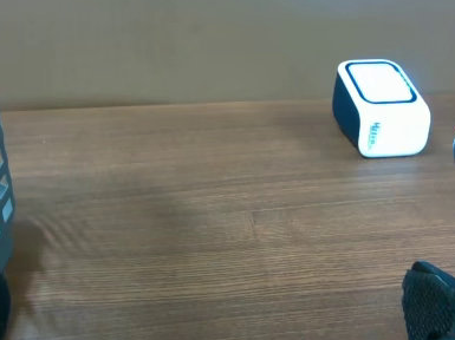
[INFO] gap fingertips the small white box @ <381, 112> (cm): 41.3
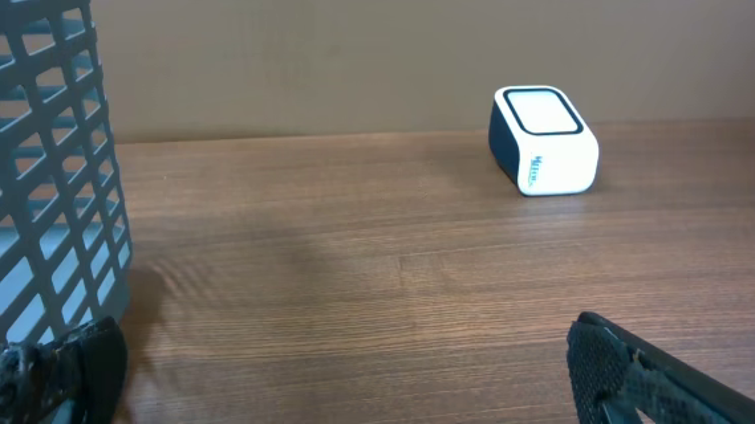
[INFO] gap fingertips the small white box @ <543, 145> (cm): 41.6
